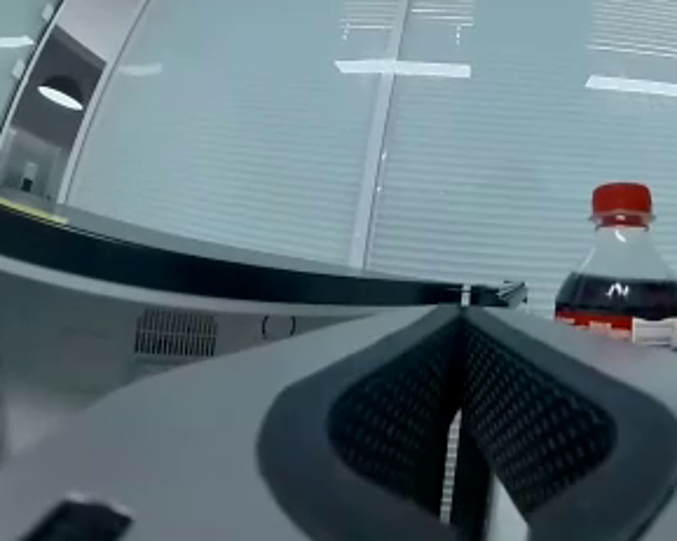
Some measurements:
Prompt: Tell me the distance between the camera and point (298,87). A rough figure will do. Answer in a sentence.
Response: The depth of point (298,87) is 91 cm.

Prompt: Compute the depth of the bottle at (619,279) in camera coordinates. A rough figure will do. Answer in a sentence.
Response: As far as I can tell, the bottle at (619,279) is 12 cm from the camera.

Prompt: I need the actual distance from point (293,207) to the bottle at (619,279), not the on-screen one. A rough figure will do. Answer in a sentence.
Response: The real-world distance between point (293,207) and the bottle at (619,279) is approximately 83 cm.

Prompt: How far does the camera sit from point (483,17)? A rough figure will do. Answer in a sentence.
Response: Point (483,17) lies at roughly 73 cm from the camera.

Prompt: Point (607,99) nearer to the lens than point (244,1)?
Response: Yes.

